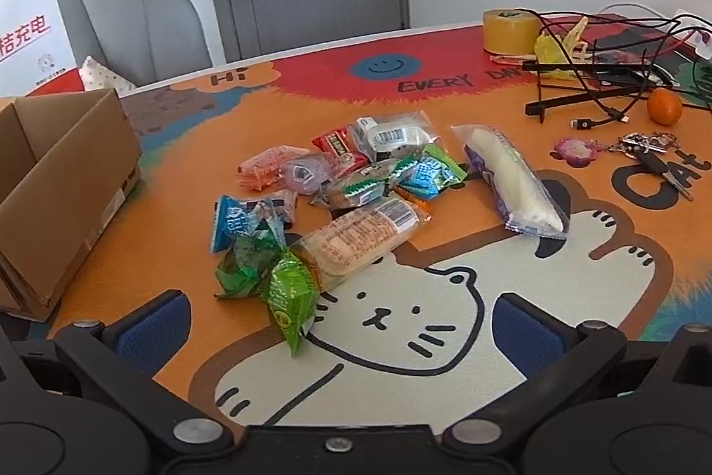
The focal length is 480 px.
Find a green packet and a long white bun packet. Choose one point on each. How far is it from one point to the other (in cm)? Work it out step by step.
Green packet: at (291, 290), depth ≈ 27.2 cm
Long white bun packet: at (527, 207), depth ≈ 31.2 cm
Gap in the image plane ≈ 16.5 cm
Depth gap = 31.2 − 27.2 = 4.0 cm
Distance = √(gap in the image plane² + depth gap²) = √(16.5² + 4.0²) = 17.0 cm
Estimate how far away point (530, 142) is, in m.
0.429
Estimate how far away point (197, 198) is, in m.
0.416
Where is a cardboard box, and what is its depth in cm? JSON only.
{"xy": [2, 227], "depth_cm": 25.8}
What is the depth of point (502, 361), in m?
0.249
